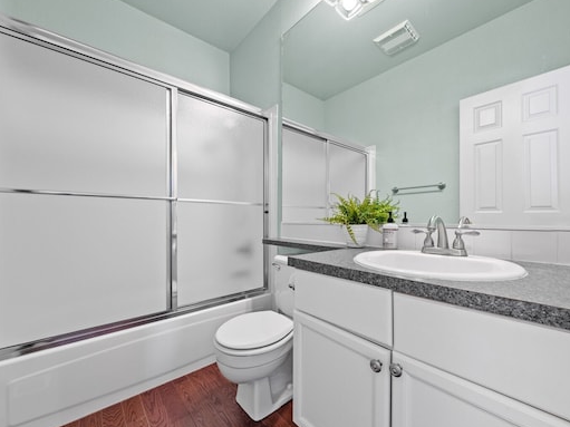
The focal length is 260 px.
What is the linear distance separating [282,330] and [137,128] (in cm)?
144

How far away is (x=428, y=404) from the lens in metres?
0.63

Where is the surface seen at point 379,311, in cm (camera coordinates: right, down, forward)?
(27, 28, 72)

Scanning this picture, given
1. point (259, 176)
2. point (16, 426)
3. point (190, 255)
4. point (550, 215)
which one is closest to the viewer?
point (550, 215)

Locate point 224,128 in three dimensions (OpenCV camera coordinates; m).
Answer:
(-0.45, -0.63, 1.98)

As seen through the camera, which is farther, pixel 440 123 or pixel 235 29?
pixel 235 29

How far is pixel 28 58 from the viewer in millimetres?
1286

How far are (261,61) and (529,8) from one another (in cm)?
170

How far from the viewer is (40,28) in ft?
4.24

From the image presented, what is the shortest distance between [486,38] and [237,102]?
1.52 meters

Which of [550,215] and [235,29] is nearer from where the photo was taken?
[550,215]

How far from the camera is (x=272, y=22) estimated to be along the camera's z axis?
2.07m

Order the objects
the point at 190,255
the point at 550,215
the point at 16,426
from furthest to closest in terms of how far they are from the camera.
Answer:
the point at 190,255 > the point at 16,426 > the point at 550,215

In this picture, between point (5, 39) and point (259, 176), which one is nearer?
point (5, 39)

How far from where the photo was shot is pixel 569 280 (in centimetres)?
63

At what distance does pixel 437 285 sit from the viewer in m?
0.59

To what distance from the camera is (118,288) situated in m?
1.49

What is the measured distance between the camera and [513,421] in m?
0.49

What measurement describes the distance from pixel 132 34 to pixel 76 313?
1961mm

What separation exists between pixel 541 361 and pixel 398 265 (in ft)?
1.91

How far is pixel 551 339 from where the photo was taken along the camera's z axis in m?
0.45

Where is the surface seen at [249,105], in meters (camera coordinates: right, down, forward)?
(-0.28, -0.85, 2.08)

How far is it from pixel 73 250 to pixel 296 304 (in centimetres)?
120
